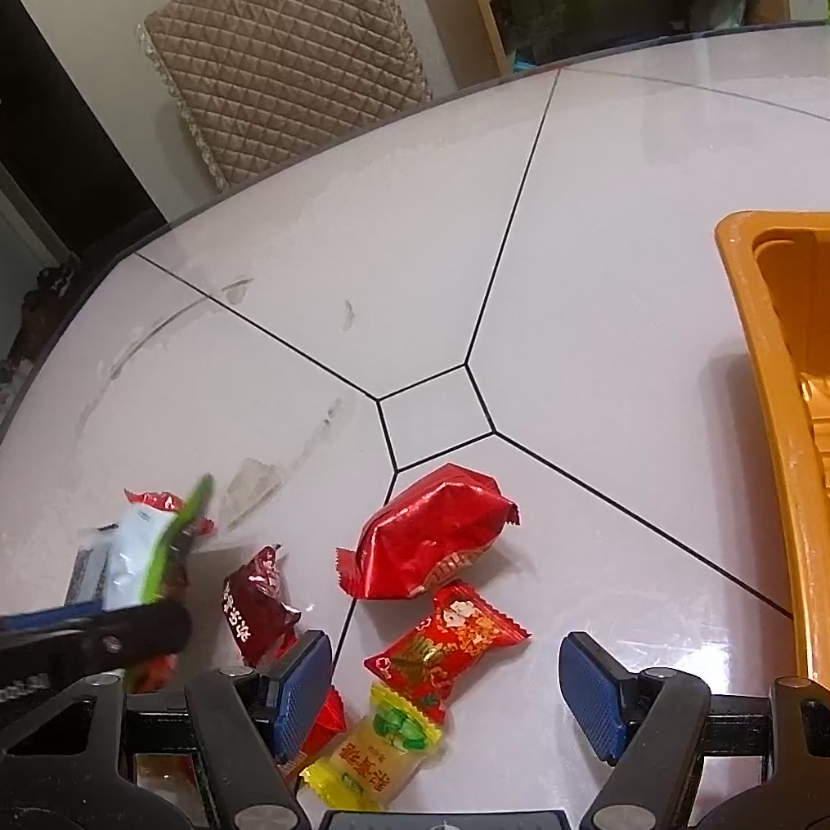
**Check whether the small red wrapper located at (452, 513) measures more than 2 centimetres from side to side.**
yes

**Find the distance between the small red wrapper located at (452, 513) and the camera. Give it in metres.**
approx. 0.203 metres

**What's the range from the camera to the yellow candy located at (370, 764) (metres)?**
approx. 0.185 metres

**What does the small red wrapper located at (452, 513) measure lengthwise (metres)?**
approx. 0.062 metres

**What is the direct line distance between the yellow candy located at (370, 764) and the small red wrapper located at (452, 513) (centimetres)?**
approx. 8.8 centimetres

